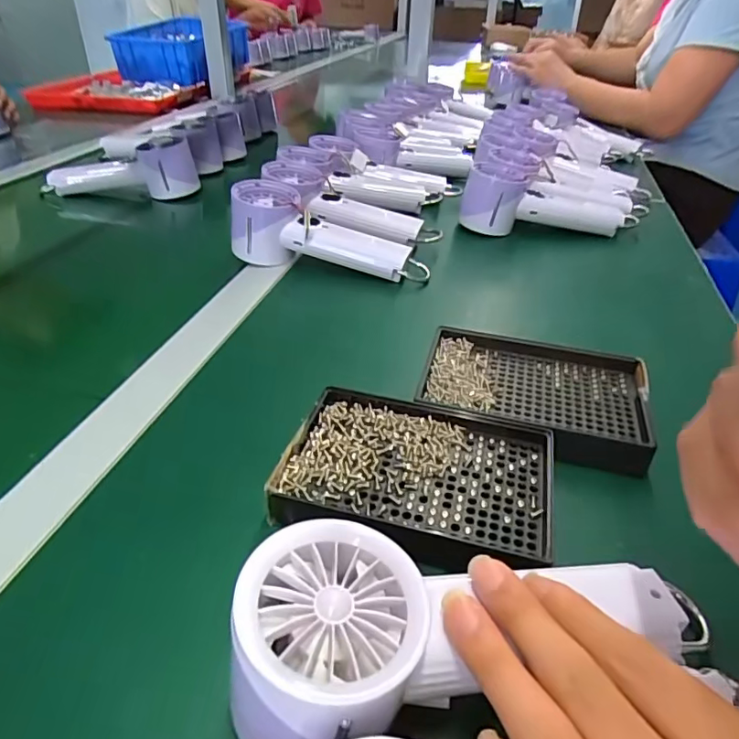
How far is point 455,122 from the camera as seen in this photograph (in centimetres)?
89.0

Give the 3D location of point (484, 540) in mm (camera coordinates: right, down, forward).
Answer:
(55, 82, 250)

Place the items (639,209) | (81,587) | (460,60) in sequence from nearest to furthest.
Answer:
(81,587) < (639,209) < (460,60)

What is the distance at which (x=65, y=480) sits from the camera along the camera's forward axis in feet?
0.947

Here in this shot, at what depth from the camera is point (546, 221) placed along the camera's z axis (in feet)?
1.864

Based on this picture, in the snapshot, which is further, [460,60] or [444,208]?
[460,60]

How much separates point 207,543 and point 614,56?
142.8cm

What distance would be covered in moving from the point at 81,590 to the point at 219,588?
0.211ft

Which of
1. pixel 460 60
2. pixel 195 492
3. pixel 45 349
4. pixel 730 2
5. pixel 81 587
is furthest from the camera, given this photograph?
pixel 460 60

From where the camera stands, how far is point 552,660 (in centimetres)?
16.3

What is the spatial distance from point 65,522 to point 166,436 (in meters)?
0.074

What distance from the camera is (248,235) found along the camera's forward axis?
481 mm

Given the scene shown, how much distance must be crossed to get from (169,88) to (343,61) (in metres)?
0.970

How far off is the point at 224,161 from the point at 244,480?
595 millimetres

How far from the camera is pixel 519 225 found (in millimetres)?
571

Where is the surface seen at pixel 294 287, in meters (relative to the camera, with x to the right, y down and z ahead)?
(-0.066, -0.073, 0.461)

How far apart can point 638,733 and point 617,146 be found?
868 millimetres

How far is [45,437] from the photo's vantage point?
1.398 metres

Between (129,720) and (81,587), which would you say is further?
(81,587)

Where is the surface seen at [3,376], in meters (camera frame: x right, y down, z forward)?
(-0.884, 0.017, 1.258)

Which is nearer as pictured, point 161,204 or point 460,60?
point 161,204

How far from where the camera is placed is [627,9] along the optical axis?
2.070 m

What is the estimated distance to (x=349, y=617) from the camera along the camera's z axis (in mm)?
170
